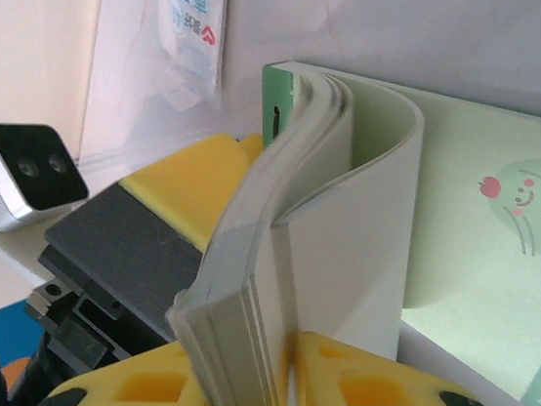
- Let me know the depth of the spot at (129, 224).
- 118 millimeters
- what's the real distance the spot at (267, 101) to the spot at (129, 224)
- 83 millimeters
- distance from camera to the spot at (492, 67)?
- 109 millimeters
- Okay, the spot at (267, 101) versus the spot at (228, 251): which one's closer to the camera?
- The spot at (228, 251)
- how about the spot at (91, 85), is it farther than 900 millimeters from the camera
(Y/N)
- N
